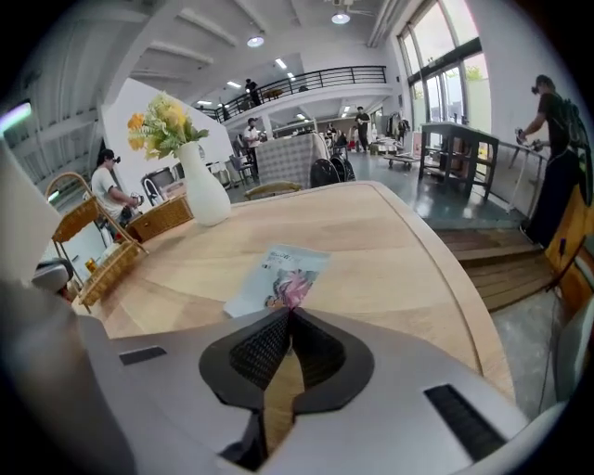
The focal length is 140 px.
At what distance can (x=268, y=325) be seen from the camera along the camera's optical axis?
0.267 ft

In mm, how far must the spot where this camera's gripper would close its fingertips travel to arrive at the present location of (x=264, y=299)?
35

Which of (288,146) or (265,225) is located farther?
(288,146)

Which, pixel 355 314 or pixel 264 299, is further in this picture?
pixel 264 299

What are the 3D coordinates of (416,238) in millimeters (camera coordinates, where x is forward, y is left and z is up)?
(149, -158, -1)

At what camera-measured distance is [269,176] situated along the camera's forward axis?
1.412 metres

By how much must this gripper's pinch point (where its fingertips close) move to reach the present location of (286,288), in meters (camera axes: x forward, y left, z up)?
(0.029, 0.001, 0.003)

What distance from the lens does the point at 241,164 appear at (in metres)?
3.589

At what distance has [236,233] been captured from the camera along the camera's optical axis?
0.860 feet

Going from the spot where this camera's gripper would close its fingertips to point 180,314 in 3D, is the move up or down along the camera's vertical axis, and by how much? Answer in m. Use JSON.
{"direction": "down", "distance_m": 0.039}

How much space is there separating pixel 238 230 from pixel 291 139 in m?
1.241

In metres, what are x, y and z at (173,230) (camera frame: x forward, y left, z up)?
(0.405, 0.428, 0.027)

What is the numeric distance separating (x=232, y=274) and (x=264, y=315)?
0.096 meters

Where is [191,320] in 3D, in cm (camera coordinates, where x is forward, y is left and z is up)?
(12.1, 11.3, -9.1)

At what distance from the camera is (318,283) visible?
13.2 centimetres

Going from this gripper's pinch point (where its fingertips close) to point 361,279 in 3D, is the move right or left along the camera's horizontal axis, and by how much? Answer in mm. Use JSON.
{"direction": "right", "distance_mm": 73}

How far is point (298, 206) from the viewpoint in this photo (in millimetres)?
303

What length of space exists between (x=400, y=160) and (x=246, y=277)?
313.2 centimetres

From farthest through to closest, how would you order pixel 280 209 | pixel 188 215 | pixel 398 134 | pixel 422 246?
pixel 398 134 > pixel 188 215 > pixel 280 209 > pixel 422 246

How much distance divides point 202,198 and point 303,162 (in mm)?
1159

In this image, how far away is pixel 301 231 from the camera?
0.716 feet

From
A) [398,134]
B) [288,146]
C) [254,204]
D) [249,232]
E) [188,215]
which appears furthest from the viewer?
[398,134]

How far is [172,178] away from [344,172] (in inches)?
112.86

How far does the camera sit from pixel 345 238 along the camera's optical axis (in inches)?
7.11

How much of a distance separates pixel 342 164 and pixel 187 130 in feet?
3.887

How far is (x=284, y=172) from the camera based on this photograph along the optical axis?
1334mm
